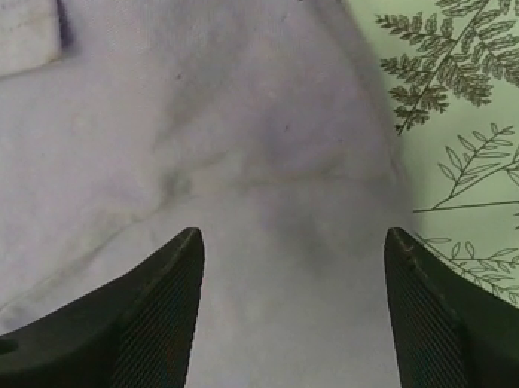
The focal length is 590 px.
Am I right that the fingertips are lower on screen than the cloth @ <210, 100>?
yes
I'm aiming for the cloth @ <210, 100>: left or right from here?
left
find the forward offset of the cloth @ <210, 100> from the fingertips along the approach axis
roughly 4.4 cm
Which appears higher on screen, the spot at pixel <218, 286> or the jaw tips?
the jaw tips
